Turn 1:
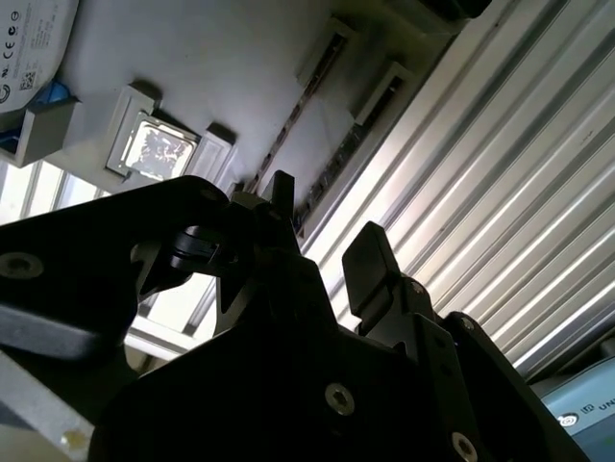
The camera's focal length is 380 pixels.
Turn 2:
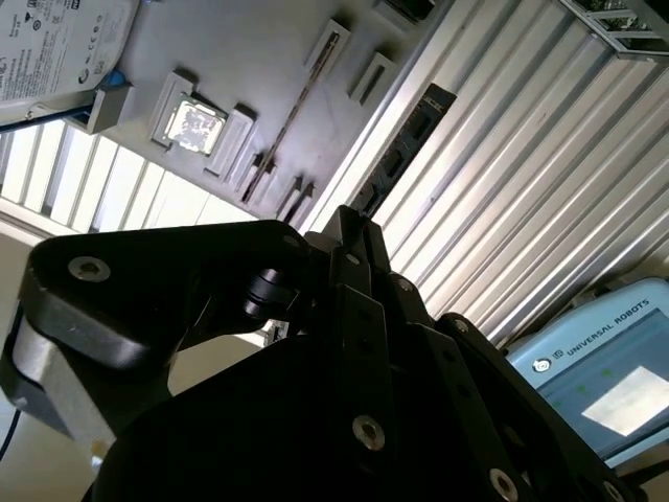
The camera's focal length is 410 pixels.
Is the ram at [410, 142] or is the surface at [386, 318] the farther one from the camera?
Of the ram at [410, 142] and the surface at [386, 318], the one farther from the camera is the ram at [410, 142].
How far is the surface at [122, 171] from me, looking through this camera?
The distance from the camera to the surface at [122, 171] is 331 millimeters.
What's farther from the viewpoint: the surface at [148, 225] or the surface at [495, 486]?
Of the two, the surface at [148, 225] and the surface at [495, 486], the farther is the surface at [148, 225].
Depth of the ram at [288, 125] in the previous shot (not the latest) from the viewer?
The range from the camera to the ram at [288, 125] in the previous shot (not the latest) is 220 millimeters.
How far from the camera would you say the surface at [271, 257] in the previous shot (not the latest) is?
From the lens, the surface at [271, 257] in the previous shot (not the latest) is about 98 millimeters away.
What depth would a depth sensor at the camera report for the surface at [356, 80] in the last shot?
The z-distance from the camera to the surface at [356, 80] in the last shot is 294 millimeters.
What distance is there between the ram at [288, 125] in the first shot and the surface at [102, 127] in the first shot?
Measured point to point, the ram at [288, 125] in the first shot and the surface at [102, 127] in the first shot are 110 millimeters apart.
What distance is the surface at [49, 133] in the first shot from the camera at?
The depth of the surface at [49, 133] in the first shot is 204 millimeters.
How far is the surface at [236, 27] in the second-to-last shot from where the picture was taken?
The distance between the lens and the surface at [236, 27] in the second-to-last shot is 197 millimeters.
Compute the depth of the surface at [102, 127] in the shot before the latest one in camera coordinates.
From where the picture was taken, the surface at [102, 127] in the shot before the latest one is about 222 millimeters away.
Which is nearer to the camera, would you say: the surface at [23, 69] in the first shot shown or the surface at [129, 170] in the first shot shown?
Between the surface at [129, 170] in the first shot shown and the surface at [23, 69] in the first shot shown, the nearer to the camera turns out to be the surface at [23, 69] in the first shot shown.
